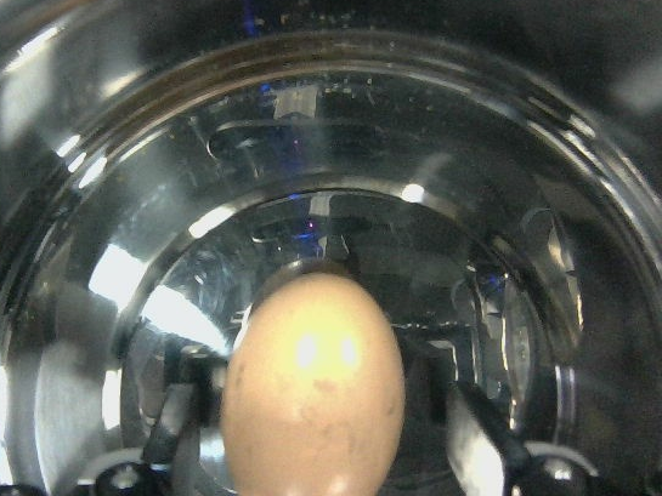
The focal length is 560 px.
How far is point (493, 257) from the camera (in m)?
0.159
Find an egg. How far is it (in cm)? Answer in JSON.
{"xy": [315, 392], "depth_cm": 12.0}
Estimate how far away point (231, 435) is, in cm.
13.0
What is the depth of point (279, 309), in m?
0.132
